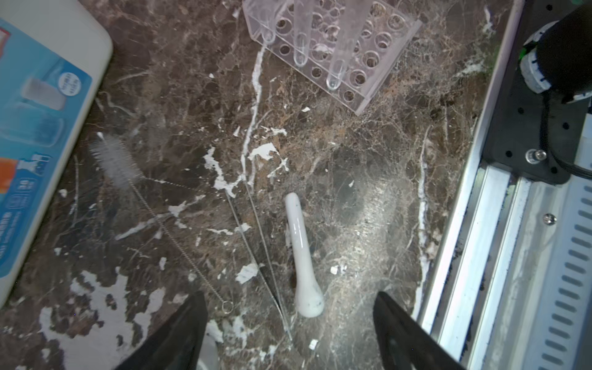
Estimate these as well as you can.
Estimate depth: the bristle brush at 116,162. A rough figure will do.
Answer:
~20cm.
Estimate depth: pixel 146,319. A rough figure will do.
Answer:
~19cm.
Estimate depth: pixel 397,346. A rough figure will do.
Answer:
~7cm.
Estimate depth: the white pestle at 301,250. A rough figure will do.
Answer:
~18cm.
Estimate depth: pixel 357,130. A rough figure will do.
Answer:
~20cm.
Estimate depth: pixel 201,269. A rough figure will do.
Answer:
~19cm.
